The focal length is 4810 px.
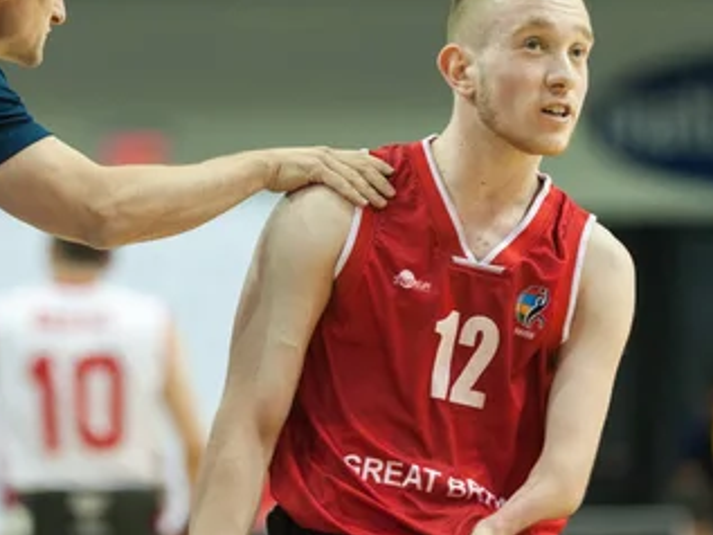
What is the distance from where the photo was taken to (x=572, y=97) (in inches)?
296

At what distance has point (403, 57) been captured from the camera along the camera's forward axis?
27.0 meters

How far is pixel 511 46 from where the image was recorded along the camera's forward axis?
297 inches

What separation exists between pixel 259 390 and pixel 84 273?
7.43 metres

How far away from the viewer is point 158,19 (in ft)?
88.2

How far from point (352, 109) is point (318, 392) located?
1938cm

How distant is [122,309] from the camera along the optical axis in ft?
48.9

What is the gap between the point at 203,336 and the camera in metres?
26.9

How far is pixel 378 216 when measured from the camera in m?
7.66

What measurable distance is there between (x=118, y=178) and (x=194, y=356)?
1950 cm

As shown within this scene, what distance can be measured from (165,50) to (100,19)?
407mm

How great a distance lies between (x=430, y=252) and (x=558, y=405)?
1.04ft

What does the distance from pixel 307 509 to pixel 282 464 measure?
166 millimetres

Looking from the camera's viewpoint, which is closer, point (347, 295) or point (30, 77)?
point (347, 295)

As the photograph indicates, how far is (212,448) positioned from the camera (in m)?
7.54

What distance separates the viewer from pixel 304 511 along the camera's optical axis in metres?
7.63

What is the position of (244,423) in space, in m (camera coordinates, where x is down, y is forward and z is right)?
(0.24, 7.50, -0.18)

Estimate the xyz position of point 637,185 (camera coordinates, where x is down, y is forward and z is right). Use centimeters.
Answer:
(-47, 2737, 160)

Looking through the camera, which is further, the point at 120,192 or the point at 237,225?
the point at 237,225

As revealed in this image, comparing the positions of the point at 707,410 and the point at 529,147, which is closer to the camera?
the point at 529,147

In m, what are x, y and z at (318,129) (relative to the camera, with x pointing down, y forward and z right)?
(-0.78, 27.21, -0.22)
